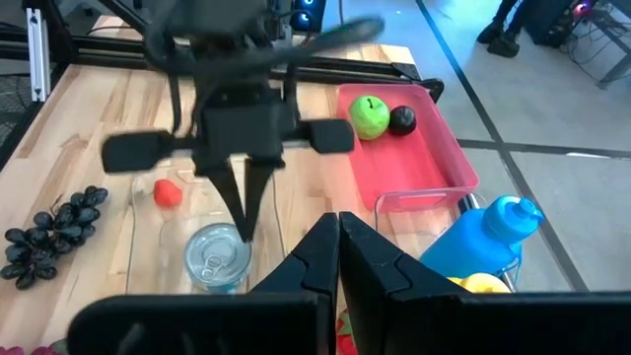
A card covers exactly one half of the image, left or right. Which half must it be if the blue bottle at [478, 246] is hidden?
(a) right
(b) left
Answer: (a)
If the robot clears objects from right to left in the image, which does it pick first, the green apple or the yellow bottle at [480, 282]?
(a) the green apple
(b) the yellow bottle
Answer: (b)
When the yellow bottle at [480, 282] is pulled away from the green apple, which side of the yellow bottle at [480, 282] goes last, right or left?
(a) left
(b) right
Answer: (a)
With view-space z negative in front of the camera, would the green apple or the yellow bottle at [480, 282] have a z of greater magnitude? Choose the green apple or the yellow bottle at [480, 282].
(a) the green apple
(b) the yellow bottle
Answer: (a)
